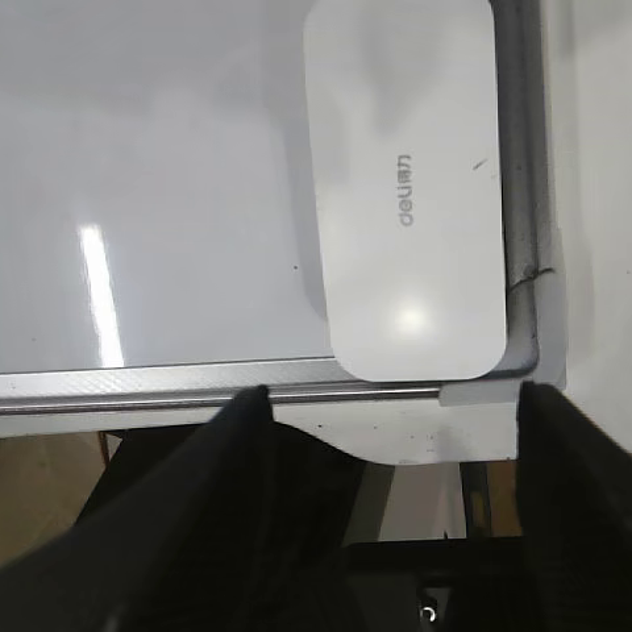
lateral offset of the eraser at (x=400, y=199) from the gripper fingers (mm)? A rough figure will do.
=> 5 millimetres right
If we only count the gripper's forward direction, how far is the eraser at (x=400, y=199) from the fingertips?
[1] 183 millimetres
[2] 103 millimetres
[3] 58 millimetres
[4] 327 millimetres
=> [2]
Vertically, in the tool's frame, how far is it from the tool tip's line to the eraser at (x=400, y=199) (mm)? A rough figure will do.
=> 14 millimetres up
